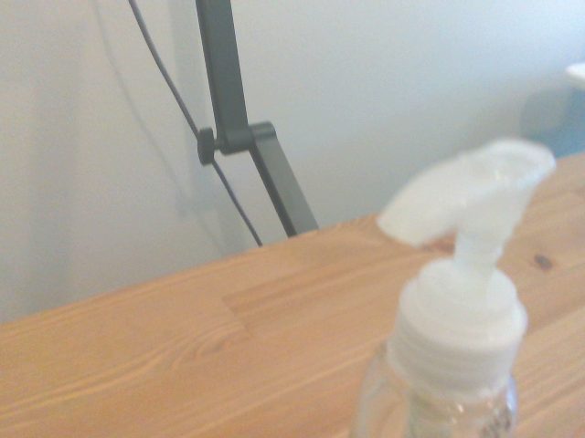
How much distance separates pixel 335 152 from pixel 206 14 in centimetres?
32.6

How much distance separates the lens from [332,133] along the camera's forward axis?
0.710 meters

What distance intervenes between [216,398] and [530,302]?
0.675ft

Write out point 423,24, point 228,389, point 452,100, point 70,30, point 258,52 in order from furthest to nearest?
point 452,100 → point 423,24 → point 258,52 → point 70,30 → point 228,389

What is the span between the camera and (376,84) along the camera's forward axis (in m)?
0.709

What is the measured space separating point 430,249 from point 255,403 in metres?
0.186

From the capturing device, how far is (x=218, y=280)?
13.99 inches

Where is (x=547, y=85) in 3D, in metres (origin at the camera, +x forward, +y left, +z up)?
(0.895, -0.414, 0.225)

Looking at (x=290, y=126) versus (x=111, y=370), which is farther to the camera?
(x=290, y=126)

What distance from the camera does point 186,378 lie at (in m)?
0.285

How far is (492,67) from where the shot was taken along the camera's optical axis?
807mm

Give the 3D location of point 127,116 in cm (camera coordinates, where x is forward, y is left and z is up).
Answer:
(56.5, 16.5, 11.1)

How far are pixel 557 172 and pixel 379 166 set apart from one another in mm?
290

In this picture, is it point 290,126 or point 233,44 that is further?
point 290,126

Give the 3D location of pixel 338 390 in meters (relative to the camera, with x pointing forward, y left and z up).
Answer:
(0.282, -0.025, -0.084)

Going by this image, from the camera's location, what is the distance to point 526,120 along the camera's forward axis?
2.987ft

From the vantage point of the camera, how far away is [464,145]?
2.818 ft

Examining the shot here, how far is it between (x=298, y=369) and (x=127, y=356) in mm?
91

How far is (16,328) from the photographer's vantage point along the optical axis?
12.27 inches

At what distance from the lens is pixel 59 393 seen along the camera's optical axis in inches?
10.79

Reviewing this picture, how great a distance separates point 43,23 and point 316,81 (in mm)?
301

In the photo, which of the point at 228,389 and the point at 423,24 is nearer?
the point at 228,389

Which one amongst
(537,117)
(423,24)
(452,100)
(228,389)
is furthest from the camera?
(537,117)
